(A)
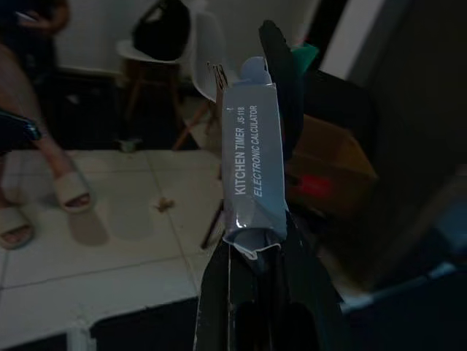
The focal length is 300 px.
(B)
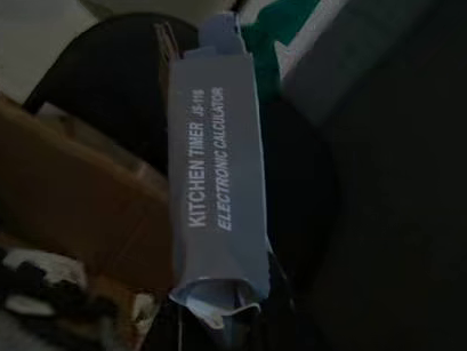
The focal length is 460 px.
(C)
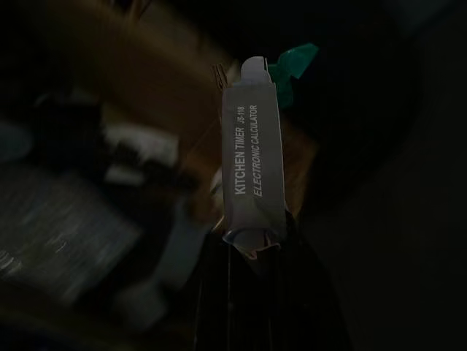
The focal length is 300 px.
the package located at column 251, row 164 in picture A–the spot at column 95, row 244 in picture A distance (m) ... 1.12
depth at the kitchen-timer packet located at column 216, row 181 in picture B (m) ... 0.09
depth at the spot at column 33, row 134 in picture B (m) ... 0.49
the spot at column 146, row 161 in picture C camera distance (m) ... 0.42
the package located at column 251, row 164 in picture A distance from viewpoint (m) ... 0.09
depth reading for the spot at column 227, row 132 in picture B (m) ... 0.10
